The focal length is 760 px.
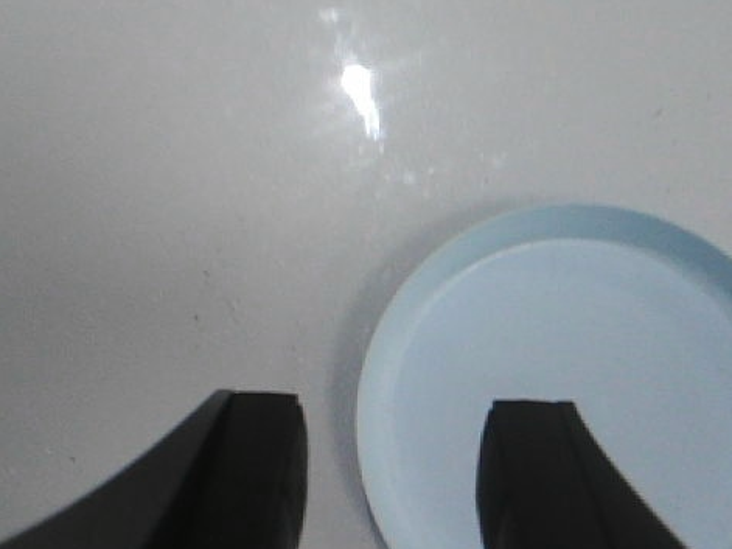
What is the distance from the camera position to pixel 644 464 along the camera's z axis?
31.3 cm

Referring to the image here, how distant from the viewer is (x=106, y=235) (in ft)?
1.146

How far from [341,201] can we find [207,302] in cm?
7.5

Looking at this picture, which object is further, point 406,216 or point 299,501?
point 406,216

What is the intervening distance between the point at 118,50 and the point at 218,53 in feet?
0.157

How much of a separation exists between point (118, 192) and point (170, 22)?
0.292 feet

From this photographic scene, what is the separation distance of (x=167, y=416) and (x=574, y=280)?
0.185m

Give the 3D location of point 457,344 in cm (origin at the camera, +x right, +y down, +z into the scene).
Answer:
(4.0, 3.0, 32.9)

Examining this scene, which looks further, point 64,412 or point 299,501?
point 64,412

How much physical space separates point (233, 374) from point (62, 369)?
0.074 metres

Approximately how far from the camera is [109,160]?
35.8 centimetres

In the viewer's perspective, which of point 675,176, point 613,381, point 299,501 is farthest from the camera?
point 675,176

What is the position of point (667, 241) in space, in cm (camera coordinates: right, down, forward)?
(13.1, -1.4, 32.8)

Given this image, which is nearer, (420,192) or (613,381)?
(613,381)

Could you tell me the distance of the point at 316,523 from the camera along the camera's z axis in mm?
314

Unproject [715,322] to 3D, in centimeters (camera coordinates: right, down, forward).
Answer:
(15.2, 2.1, 32.6)

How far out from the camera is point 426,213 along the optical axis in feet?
1.129

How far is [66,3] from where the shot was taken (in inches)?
15.01

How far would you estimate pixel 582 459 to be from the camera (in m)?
0.098

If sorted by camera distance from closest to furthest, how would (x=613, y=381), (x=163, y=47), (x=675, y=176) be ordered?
(x=613, y=381) → (x=675, y=176) → (x=163, y=47)

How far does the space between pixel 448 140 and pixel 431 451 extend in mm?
141

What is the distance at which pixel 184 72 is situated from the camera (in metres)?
0.368

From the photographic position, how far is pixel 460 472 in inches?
12.42
